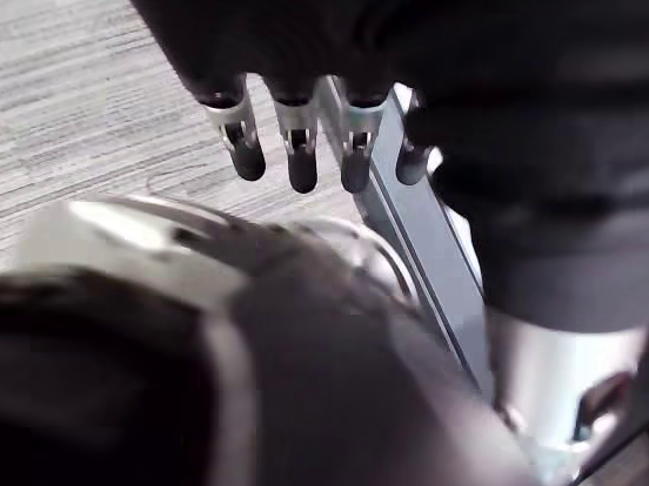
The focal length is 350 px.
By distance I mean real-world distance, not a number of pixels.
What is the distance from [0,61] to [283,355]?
0.722m

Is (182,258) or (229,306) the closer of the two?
(229,306)

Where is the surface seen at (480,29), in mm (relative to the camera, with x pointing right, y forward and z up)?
(22, 51, 30)

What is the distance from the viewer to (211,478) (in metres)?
0.076

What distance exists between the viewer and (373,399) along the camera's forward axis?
9.7 cm

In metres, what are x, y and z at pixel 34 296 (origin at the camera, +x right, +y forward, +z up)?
(-0.091, 0.115, -0.017)

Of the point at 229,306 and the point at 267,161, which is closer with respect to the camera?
the point at 229,306

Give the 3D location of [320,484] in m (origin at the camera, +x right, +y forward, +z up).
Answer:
(-0.001, 0.078, -0.055)

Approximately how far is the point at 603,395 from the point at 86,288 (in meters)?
0.153

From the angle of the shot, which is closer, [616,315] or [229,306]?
[616,315]

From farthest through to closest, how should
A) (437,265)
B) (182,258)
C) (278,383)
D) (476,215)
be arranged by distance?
(437,265) → (182,258) → (278,383) → (476,215)

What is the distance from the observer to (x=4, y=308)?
111 mm

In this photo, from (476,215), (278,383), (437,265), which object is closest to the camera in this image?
(476,215)

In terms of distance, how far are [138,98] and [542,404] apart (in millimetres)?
668

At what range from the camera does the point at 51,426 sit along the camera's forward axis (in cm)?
7.9

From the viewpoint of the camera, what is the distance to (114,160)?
1.872ft

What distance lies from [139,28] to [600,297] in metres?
0.734

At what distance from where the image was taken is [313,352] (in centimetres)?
11.0

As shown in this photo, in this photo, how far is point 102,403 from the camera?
0.086 m

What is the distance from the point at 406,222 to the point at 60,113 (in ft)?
1.772

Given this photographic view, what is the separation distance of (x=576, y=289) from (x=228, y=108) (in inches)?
4.54

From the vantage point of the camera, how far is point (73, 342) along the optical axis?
0.332 ft

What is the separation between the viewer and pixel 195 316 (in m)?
0.115
